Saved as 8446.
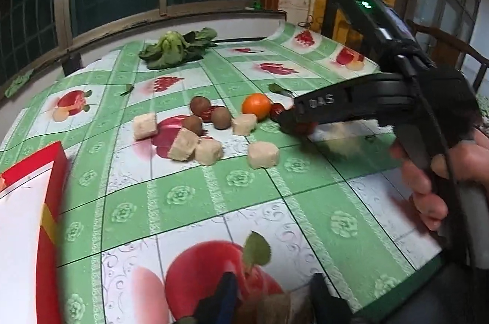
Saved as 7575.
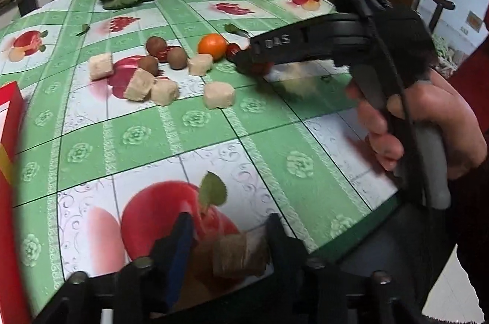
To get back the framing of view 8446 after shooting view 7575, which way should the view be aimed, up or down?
up
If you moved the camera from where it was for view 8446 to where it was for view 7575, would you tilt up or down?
down
